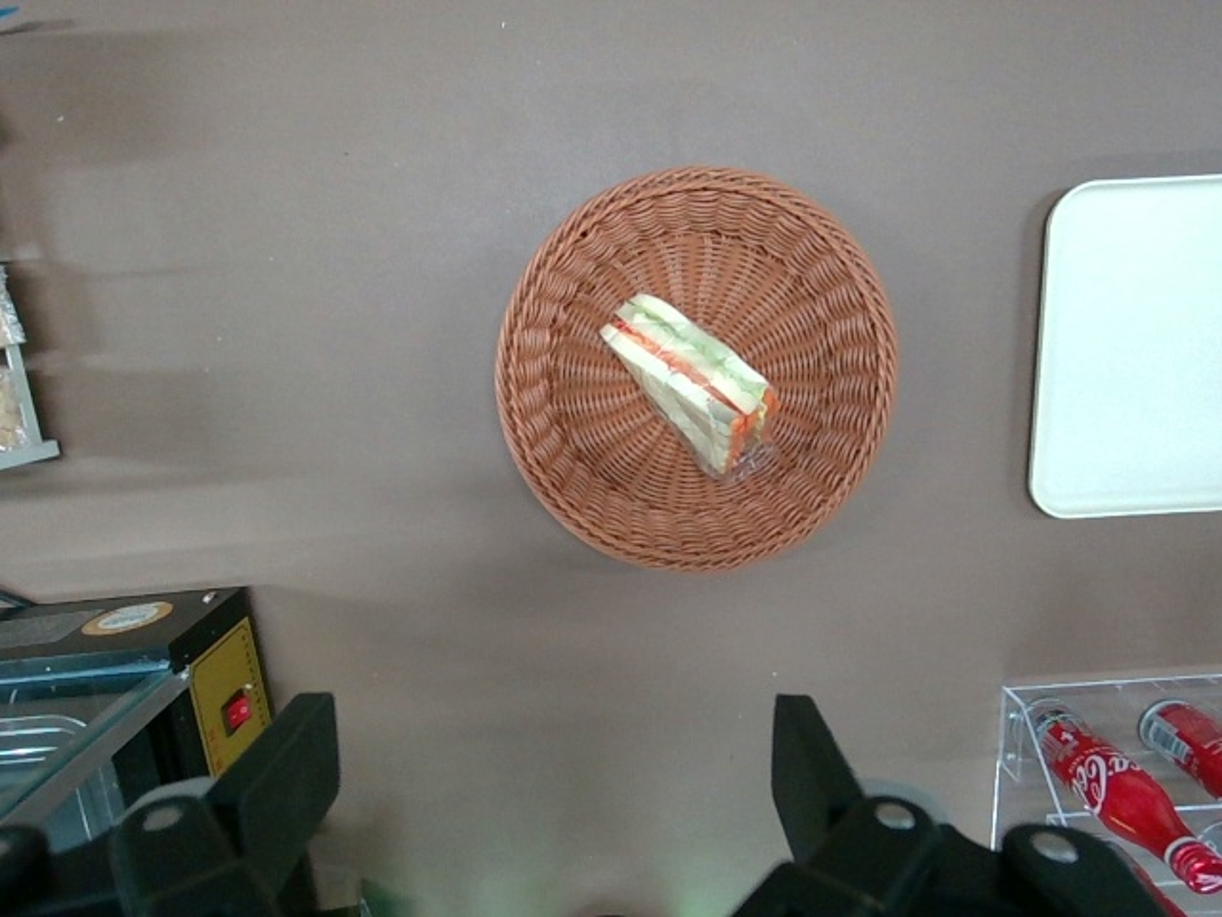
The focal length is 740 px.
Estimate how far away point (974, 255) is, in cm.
57.2
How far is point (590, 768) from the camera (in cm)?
66.4
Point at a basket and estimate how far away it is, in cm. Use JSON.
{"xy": [573, 478], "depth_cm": 57.8}
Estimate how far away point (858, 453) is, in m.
0.554
